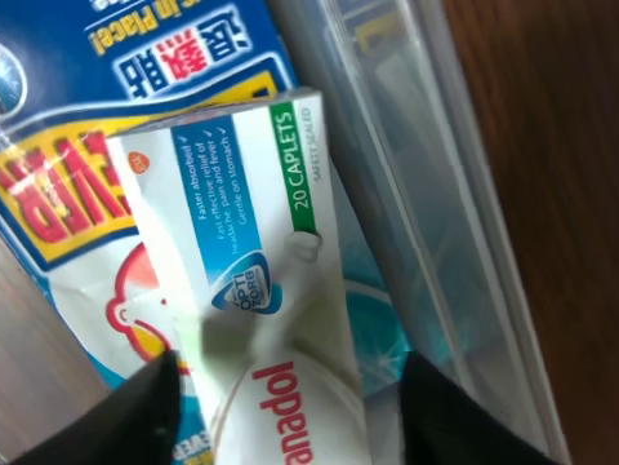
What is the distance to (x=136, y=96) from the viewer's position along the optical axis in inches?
4.24

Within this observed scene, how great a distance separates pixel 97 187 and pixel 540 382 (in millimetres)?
214

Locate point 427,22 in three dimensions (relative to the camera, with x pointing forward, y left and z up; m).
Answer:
(0.149, -0.042, 0.074)

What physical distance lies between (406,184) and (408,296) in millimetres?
50

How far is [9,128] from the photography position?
0.107 m

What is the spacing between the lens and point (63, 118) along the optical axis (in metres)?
0.108

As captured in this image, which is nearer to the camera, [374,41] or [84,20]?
[84,20]

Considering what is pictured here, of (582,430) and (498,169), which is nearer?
(498,169)

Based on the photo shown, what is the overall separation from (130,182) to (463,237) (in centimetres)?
13.6

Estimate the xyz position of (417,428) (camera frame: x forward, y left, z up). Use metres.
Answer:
(0.084, -0.021, -0.039)

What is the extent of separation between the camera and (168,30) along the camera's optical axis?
104mm

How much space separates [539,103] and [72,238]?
17.1cm

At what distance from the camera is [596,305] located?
0.197 m

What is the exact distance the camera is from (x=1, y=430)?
180 mm

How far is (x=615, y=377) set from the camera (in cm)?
21.3

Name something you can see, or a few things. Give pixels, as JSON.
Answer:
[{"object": "green band", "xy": [293, 168]}]

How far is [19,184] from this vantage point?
0.112m

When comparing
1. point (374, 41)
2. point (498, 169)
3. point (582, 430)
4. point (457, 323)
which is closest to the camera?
point (374, 41)
